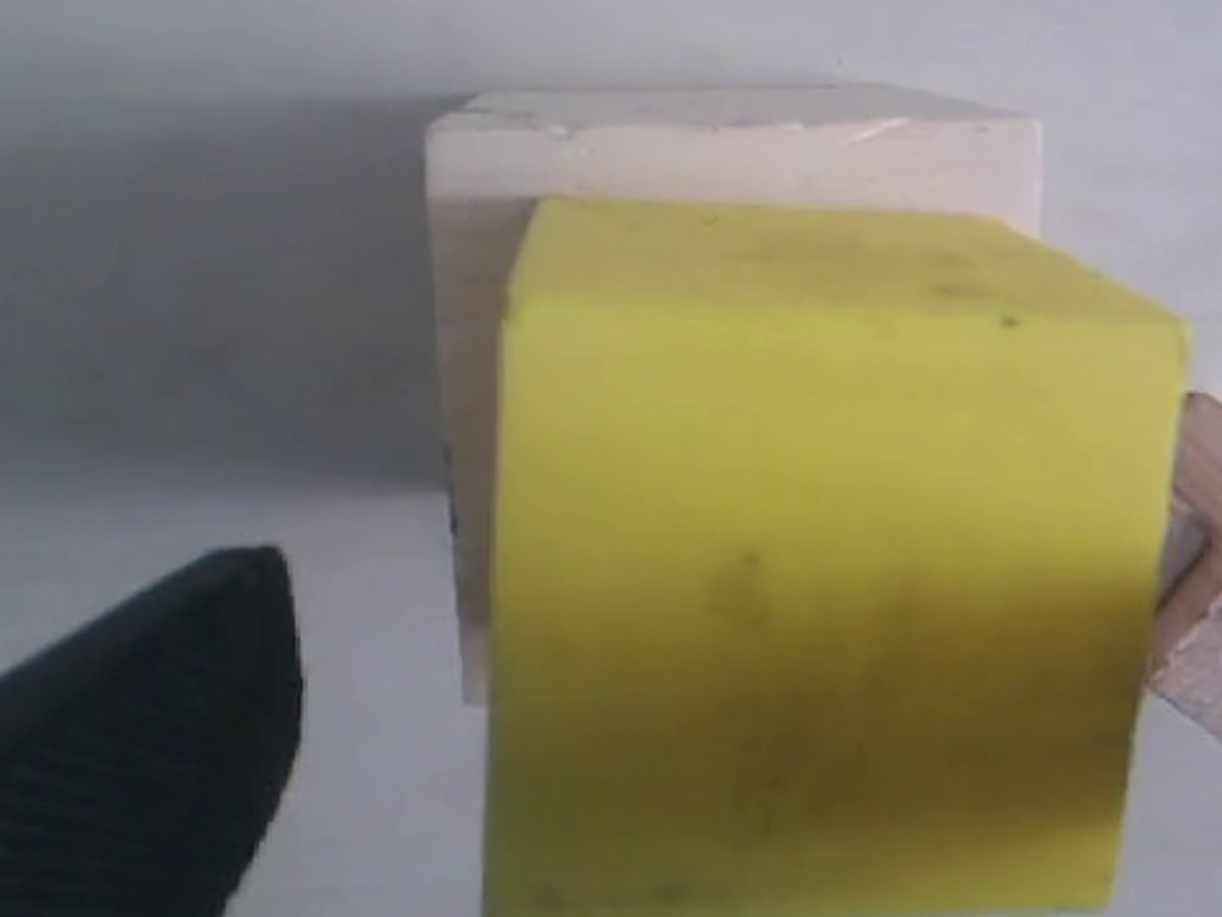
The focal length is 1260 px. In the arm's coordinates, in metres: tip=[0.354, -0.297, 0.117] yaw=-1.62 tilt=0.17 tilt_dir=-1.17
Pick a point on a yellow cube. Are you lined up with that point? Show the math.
Yellow cube: at (835, 484)
Spot straight below the gripper: (816, 649)
Error right in the image ≈ 0.000 m
Error up in the image ≈ 0.021 m
Image right, in the arm's axes = (cos(yaw), sin(yaw)) = (cos(-1.62), sin(-1.62)) = (-0.049, -0.999)
Image up, in the arm's axes = (-sin(yaw), cos(yaw)) = (0.999, -0.049)
Move = error right * image right + error up * image up = 0.000 * (-0.049, -0.999) + 0.021 * (0.999, -0.049) = (0.021, -0.001) m
Goal = tip + move = (0.354, -0.297) + (0.021, -0.001) = (0.375, -0.298) m
Distance to move = sqrt(0.021^2 + (-0.001)^2) = 0.021 m
Lined up (within 0.02 m)? 0.021 >= 0.02, so no
